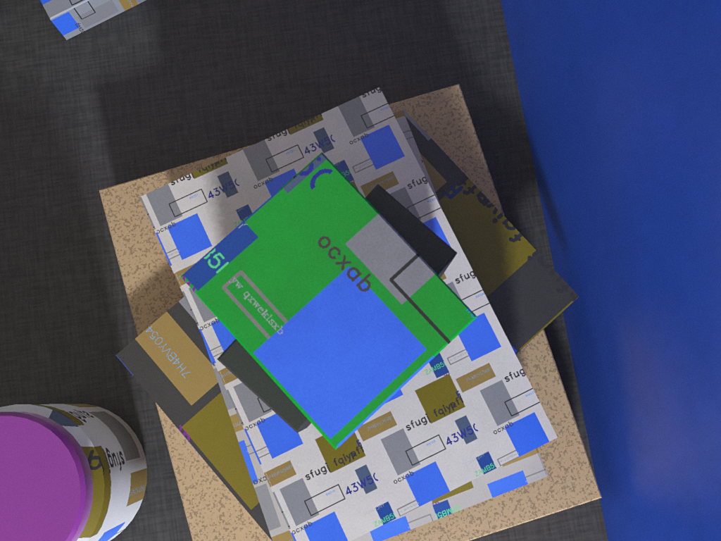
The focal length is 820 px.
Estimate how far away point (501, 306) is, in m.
0.465
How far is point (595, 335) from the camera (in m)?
0.463
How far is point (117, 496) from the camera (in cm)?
44.0
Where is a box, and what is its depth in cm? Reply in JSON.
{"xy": [329, 299], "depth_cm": 30.7}
